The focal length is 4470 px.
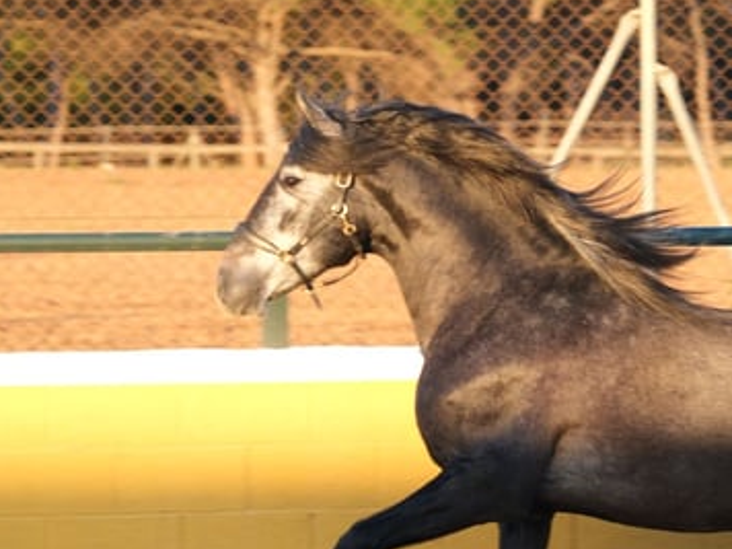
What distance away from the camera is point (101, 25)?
62.1 ft

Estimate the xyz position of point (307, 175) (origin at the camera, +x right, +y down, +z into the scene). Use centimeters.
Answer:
(-16, -27, 1220)

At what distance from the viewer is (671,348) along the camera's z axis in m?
11.9

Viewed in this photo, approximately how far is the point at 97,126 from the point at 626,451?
25.6ft

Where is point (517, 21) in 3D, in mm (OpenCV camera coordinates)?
(641, -1072, 18979)

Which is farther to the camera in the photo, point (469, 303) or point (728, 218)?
point (728, 218)

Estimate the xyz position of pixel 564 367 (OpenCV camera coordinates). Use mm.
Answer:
(527, 246, 11858)

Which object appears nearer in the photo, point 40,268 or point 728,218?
point 728,218

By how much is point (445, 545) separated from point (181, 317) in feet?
35.3

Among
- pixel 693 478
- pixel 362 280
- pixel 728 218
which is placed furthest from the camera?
pixel 362 280

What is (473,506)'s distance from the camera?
457 inches

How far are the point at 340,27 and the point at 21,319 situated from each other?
5490mm

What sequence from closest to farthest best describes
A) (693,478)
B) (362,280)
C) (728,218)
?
(693,478), (728,218), (362,280)

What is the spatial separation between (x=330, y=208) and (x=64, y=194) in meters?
6.86

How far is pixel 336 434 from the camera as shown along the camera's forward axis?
13.5 m

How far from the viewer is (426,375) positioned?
472 inches

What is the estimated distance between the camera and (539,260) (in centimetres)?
1219

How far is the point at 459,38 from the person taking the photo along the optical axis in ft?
61.9

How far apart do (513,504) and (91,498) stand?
6.88ft

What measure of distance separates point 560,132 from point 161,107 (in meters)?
1.78

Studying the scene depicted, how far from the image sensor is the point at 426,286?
12268 mm

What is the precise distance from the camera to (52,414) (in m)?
13.4

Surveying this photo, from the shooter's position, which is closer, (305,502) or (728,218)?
(305,502)
